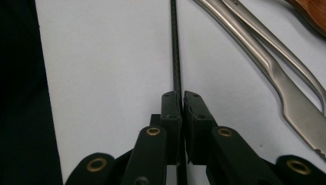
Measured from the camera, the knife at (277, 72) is 11.4cm away.
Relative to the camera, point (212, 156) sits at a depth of 7.0cm.
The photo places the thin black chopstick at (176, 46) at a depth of 12.6cm.
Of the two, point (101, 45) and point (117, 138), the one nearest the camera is point (117, 138).
